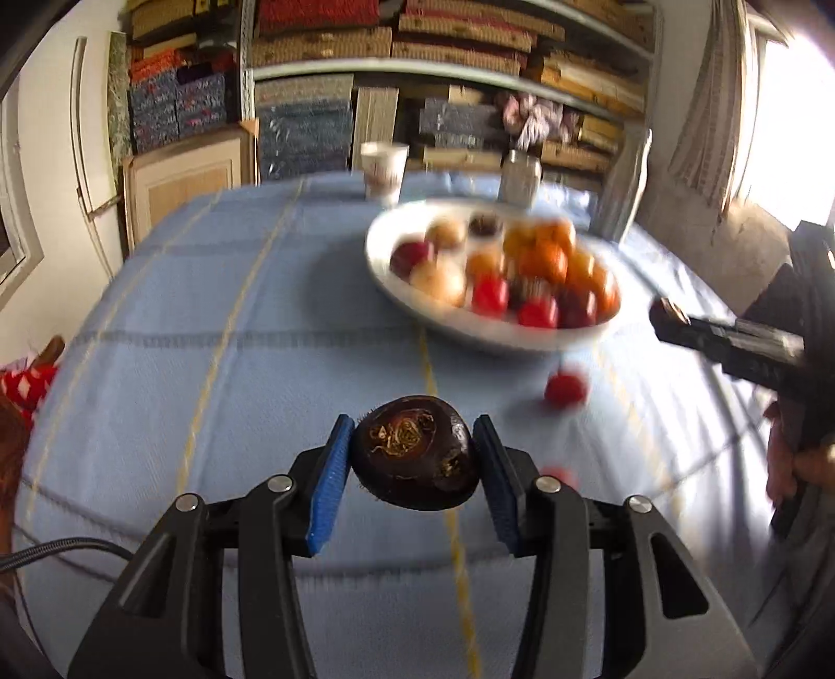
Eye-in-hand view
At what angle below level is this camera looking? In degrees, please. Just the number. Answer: 44
